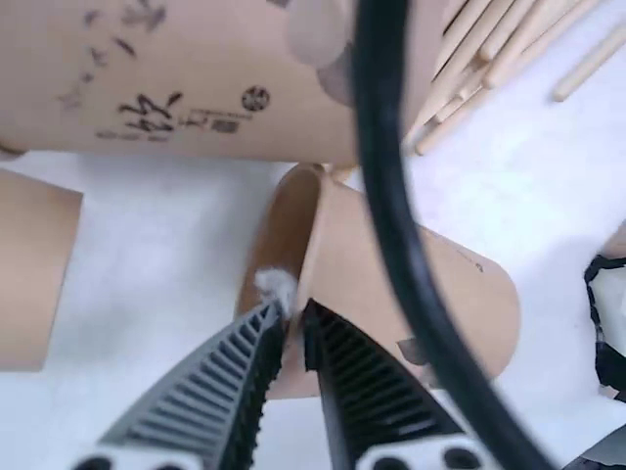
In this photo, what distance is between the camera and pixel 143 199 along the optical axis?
0.561 feet

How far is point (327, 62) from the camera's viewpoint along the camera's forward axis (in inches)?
3.62

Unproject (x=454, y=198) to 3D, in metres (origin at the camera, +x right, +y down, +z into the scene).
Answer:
(0.068, -0.015, 0.201)

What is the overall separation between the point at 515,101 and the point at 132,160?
158mm

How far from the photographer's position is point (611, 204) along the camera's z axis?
234mm

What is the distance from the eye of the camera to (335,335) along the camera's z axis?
4.54 inches

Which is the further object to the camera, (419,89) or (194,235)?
(194,235)

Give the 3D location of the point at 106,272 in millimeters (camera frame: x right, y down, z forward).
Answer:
(-80, 17, 181)

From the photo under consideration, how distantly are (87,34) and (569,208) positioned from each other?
0.746 feet

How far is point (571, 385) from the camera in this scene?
0.30 metres

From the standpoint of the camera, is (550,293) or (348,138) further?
(550,293)

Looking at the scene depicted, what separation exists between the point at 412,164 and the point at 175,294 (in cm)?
11.5

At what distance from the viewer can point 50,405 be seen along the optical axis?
203mm

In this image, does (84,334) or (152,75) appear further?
(84,334)

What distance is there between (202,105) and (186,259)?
10.5cm

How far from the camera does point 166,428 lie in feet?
0.28

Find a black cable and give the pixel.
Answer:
(391, 196)

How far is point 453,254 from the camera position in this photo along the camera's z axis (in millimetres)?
193
